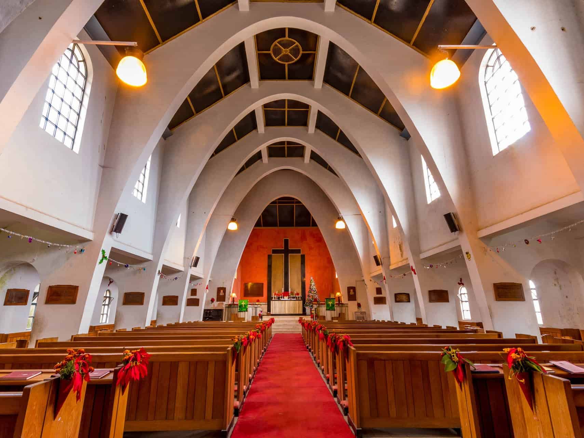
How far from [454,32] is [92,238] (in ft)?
29.5

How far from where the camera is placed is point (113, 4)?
6.05m

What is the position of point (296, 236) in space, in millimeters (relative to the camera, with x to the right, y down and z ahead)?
(288, 1248, 22159)

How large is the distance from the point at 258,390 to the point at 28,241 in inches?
183

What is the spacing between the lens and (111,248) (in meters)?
7.59

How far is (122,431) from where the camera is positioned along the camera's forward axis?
242 centimetres

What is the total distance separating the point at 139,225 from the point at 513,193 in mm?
8969

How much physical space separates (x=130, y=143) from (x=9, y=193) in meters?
2.80

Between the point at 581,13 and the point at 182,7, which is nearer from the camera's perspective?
the point at 581,13

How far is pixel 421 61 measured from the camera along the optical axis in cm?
744

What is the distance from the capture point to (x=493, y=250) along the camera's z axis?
673cm

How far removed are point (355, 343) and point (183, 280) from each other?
9.56 m

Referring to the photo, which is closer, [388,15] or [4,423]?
[4,423]

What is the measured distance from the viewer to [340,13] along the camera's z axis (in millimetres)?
7637

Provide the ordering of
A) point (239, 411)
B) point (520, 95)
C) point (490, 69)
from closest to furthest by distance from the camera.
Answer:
point (239, 411) → point (520, 95) → point (490, 69)

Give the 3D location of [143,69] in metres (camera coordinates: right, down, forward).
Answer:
(-2.35, -2.35, 4.90)

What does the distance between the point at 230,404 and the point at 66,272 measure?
17.4 feet

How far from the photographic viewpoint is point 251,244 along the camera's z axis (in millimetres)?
21949

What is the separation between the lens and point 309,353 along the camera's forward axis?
8.37m

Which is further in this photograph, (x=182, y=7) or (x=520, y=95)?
(x=182, y=7)

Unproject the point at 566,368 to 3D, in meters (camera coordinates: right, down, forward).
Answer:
(2.04, 1.11, 2.33)

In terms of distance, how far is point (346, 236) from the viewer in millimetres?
17491

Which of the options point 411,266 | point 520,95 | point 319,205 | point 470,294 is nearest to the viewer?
point 520,95
